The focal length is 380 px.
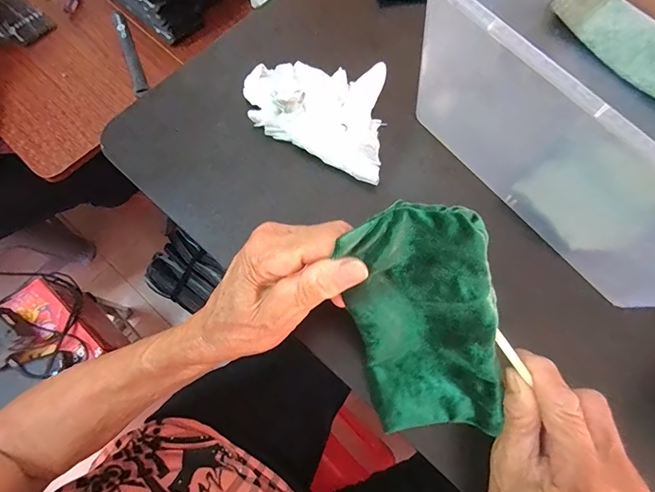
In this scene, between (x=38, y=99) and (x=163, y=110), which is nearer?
(x=163, y=110)

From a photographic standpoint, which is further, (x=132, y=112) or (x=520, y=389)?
(x=132, y=112)

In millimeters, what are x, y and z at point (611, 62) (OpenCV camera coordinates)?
(281, -182, 380)

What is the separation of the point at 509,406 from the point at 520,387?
1.4cm

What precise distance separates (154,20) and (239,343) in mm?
634

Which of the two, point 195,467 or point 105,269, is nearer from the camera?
point 195,467

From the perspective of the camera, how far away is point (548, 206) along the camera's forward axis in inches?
13.10

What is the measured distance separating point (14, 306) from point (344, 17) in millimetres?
754

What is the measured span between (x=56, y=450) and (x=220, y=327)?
17.9 centimetres

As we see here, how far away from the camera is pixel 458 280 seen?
214 millimetres

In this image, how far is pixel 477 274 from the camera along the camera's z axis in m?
0.206

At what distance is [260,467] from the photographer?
0.392 metres

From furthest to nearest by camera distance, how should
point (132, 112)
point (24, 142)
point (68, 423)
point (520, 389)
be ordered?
point (24, 142) → point (132, 112) → point (68, 423) → point (520, 389)

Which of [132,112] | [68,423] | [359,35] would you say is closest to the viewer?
[68,423]

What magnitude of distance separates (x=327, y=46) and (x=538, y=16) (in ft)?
0.718

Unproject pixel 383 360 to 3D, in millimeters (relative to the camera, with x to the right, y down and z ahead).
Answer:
(39, 81, 270)

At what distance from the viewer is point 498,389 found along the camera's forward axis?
24.3cm

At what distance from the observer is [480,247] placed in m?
0.195

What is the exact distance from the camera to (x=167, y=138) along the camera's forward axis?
360 millimetres

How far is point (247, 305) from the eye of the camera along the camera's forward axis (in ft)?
0.714

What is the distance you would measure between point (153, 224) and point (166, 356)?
980mm

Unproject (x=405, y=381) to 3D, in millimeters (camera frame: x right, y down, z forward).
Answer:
(56, 96, 274)

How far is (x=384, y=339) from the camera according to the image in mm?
260
